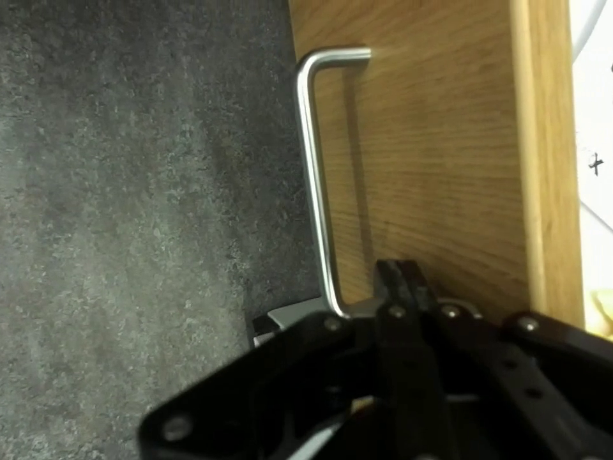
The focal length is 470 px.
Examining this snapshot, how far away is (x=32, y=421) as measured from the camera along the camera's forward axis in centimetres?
85.1

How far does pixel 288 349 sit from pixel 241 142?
0.86 meters

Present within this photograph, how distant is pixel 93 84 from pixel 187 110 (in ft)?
0.54

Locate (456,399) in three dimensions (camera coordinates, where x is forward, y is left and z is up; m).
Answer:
(0.098, -0.031, -0.036)

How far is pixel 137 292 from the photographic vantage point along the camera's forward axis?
0.89 metres

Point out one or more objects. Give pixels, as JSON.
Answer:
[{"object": "handle", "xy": [315, 172]}]

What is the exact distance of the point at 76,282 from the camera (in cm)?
85.2

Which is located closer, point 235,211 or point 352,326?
point 352,326

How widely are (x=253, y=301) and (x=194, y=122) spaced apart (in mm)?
377

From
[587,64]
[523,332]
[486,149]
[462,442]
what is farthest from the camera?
[587,64]

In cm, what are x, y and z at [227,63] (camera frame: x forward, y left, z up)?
(90.4, 15.3, 32.1)

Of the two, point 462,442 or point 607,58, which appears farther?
point 607,58

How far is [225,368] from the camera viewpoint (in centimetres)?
10.3

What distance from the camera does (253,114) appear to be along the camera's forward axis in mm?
935

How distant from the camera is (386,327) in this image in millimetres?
120

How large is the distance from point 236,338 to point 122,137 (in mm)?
451

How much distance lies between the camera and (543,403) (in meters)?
0.09

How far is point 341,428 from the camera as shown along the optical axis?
90mm
